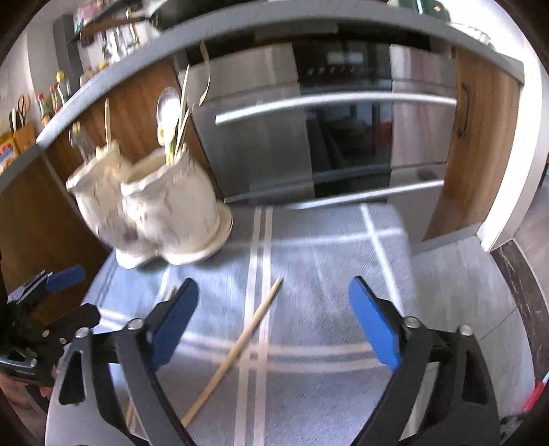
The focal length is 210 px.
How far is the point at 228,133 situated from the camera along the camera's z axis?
1.205ft

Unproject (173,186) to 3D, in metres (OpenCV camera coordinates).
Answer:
(-0.088, -0.034, 0.172)

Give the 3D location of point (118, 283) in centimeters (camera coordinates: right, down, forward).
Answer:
(-22.0, 8.4, 23.7)

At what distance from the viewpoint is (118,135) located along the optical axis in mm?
331

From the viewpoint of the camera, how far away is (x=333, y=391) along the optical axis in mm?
116

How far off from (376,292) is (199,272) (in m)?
0.186

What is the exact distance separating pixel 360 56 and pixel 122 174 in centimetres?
41.5

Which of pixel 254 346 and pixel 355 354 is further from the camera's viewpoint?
pixel 254 346

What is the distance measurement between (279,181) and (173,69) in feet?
1.044

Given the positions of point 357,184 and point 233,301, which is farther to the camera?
point 357,184

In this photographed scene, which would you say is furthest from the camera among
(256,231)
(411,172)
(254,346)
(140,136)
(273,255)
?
(411,172)

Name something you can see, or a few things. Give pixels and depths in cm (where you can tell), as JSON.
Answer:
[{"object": "stainless oven", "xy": [326, 130], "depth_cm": 37.3}, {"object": "grey countertop", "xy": [238, 16]}, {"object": "chopstick", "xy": [237, 349], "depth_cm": 15.6}, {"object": "tiled floor", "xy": [463, 292]}]

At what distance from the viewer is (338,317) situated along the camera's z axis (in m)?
0.160

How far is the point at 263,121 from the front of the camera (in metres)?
0.354

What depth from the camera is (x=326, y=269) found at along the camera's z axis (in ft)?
0.645

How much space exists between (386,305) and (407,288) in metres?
0.113

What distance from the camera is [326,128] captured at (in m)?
0.370

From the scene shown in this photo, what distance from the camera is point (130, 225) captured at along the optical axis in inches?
7.50
